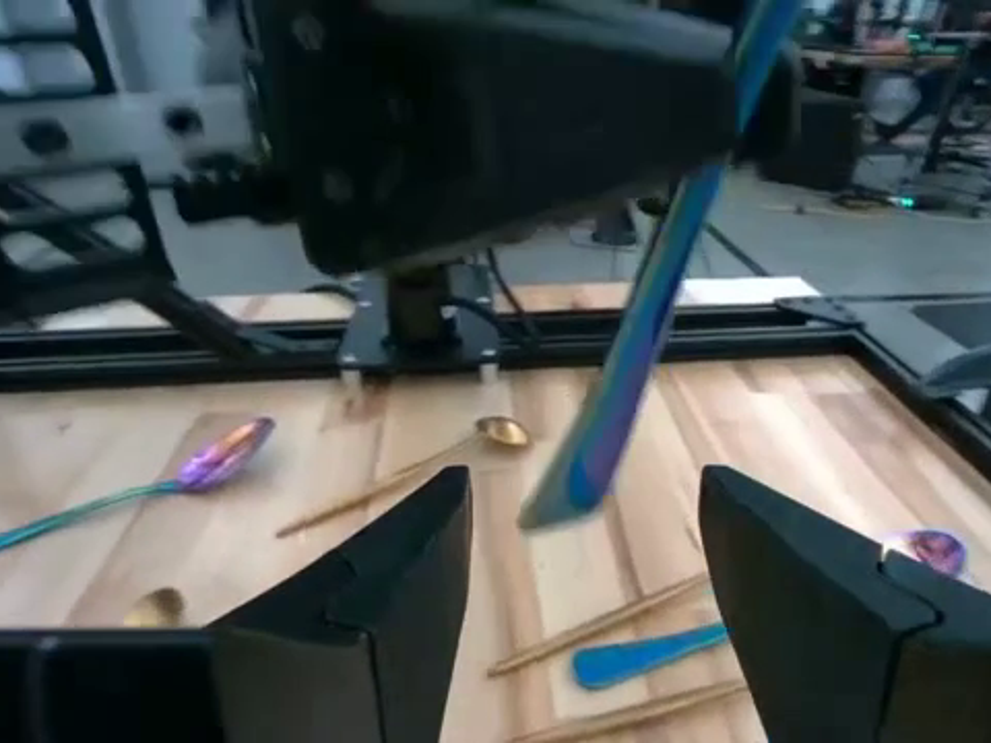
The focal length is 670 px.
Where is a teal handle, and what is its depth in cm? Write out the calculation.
Pixel: (608, 663)
Endpoints: (575, 672), (715, 645)
Size in the image = √((715 − 575)² + (672 − 645)²) = 143 px
Actual size ≈ 6.9 cm
Distance = focal length × actual size / size in the image = 670 × 6.9 / 143 = 32.3 cm
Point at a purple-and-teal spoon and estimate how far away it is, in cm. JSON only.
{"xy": [221, 457], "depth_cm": 42.0}
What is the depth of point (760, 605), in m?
0.09
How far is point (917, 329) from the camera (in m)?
2.54
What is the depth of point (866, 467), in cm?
43.9
